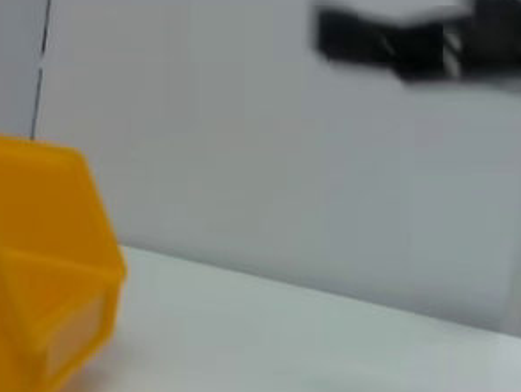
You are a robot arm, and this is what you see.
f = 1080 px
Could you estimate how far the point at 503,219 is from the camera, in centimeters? 83.8
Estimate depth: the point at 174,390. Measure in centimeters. 58.9
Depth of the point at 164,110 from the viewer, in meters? 0.875
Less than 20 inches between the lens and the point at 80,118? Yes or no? no
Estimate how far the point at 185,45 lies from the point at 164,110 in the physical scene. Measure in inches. 2.2
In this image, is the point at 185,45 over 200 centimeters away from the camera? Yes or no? no
